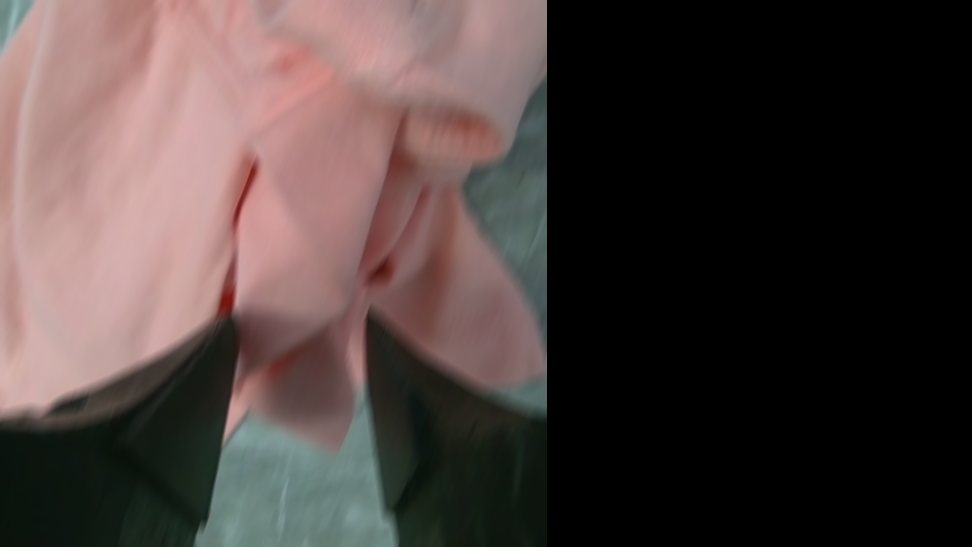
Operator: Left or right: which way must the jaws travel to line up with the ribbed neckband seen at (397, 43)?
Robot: right
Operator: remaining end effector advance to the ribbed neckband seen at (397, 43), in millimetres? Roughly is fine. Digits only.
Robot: 20
